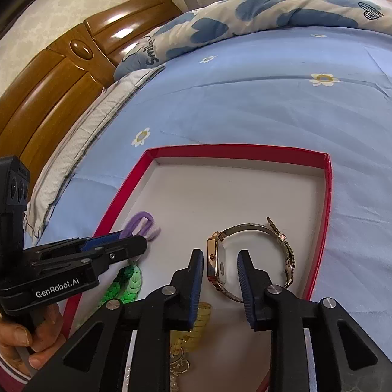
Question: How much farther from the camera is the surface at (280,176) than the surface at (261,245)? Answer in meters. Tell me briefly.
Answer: 0.022 meters farther.

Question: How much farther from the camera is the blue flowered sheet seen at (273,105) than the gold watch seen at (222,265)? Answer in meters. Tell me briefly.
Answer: 0.077 meters farther.

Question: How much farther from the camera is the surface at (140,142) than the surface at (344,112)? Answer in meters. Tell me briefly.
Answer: 0.171 meters farther.

